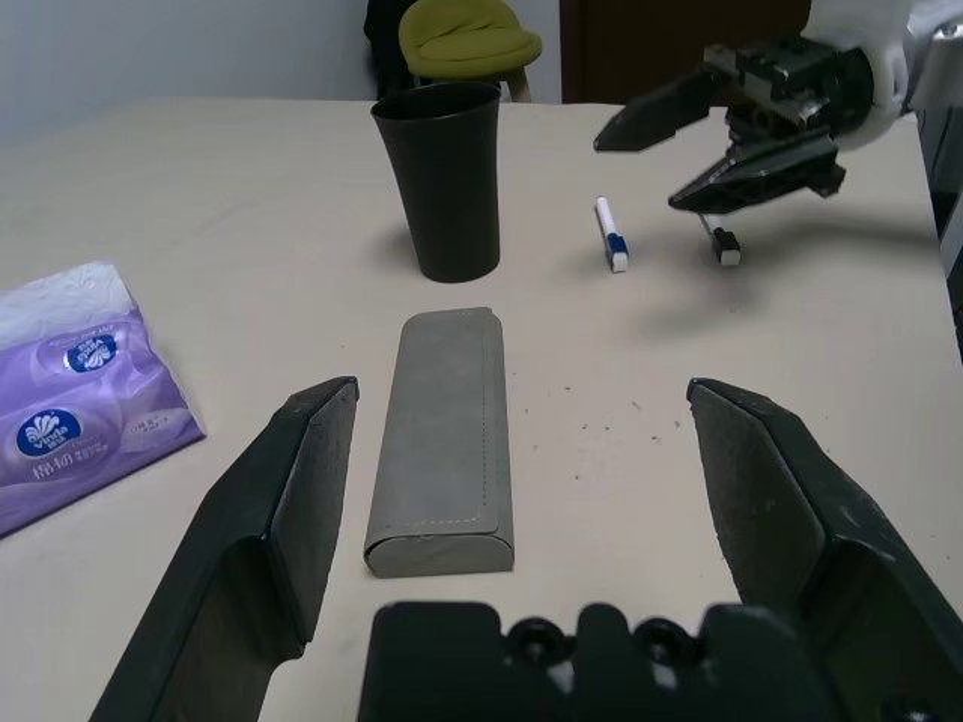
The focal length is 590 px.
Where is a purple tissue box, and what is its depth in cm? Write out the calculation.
Location: (95, 409)
Edge pixels: (31, 342), (103, 486)
Span in pixels = √((103 - 31)² + (486 - 342)²) = 161 px
Physical span ≈ 7.8 cm
Depth = focal length · physical span / span in pixels = 590 · 7.8 / 161 = 28.6 cm
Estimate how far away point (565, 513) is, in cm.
25.4
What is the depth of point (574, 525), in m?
0.249
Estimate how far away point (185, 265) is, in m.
0.489
